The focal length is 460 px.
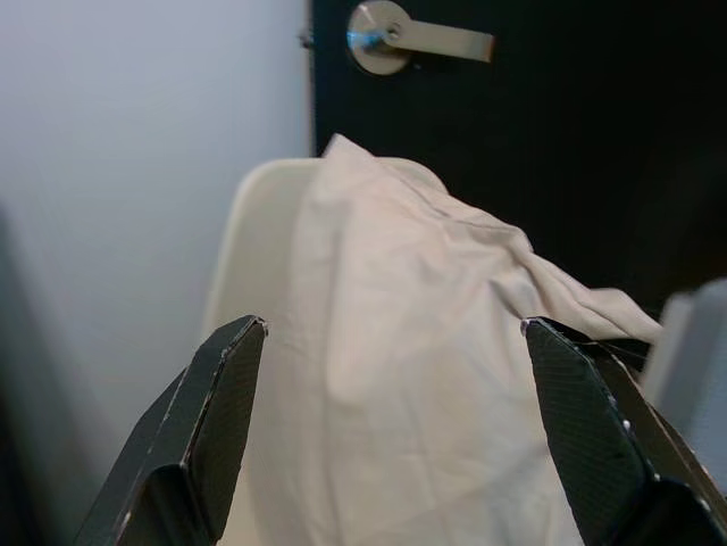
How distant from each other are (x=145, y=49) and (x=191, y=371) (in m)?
0.54

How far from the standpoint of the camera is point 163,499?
0.07 metres

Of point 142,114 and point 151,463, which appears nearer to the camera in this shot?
point 151,463

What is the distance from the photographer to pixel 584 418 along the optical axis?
3.24 inches

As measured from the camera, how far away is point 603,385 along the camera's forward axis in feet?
0.25

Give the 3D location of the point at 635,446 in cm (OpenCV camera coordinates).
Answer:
(4.0, 2.6, 6.8)

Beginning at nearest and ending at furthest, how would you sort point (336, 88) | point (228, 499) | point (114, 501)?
1. point (114, 501)
2. point (228, 499)
3. point (336, 88)

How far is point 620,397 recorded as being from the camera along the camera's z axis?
75mm

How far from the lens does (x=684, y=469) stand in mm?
65

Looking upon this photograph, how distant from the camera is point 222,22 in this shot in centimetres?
50.3

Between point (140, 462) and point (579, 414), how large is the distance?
74 millimetres

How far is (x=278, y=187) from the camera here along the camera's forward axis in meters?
0.51

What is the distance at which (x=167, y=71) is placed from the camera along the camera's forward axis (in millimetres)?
513

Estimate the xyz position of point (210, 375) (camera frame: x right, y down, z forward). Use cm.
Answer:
(-2.7, 1.8, 7.9)

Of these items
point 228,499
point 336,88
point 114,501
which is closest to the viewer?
point 114,501

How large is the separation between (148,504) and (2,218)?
0.62 m

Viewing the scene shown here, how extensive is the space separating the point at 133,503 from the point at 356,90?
1.573 ft

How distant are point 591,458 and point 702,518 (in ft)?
0.06

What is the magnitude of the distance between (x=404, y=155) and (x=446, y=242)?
22.9cm

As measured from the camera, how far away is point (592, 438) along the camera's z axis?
0.260ft

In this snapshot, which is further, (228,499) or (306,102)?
(306,102)

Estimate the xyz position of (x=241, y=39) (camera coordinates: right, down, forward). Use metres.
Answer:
(-0.138, -0.255, 0.506)

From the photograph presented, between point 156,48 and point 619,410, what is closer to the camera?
point 619,410
